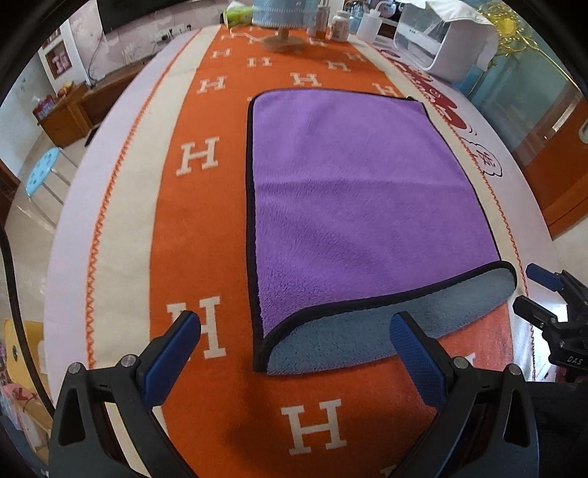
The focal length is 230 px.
Depth to the spot at (251, 121), please. Use inches.
9.1
The purple towel at (360, 191) further away than the spot at (257, 437)?
yes
What's the camera depth reading for the spot at (159, 328), in inches?
5.8
Where along the depth axis is the spot at (169, 401), counting from the camera, in inches?
5.0
Which one is closer up, the spot at (385, 301) or the spot at (265, 160)?
spot at (385, 301)
Tell me the distance from the viewpoint to the spot at (315, 221). Use inches.
7.3
